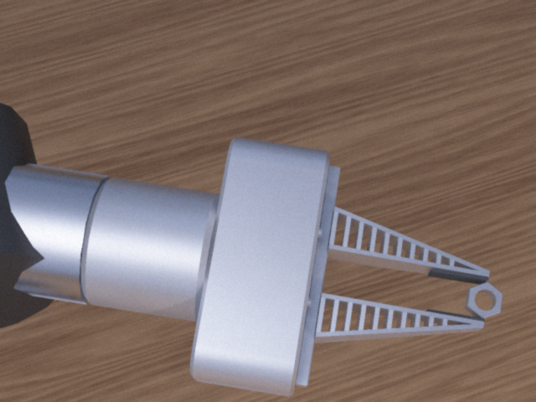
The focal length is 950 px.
From where the camera is, is the spot at pixel (397,121) the more distant one compared to the nut @ (492,292)? Yes or no? yes
From where the camera is, is the spot at pixel (26,147) the more distant one compared to the spot at pixel (78,306)? Yes or no? no
From where the camera is, is the spot at pixel (198,279) the more distant one compared to the spot at pixel (407,13)? Yes or no? no
From where the camera is, is the spot at pixel (202,254) the more distant one compared to the spot at pixel (10,390)? Yes or no? no
How far is it from the spot at pixel (397,121) over to the nut @ (492,292)? ~445 mm
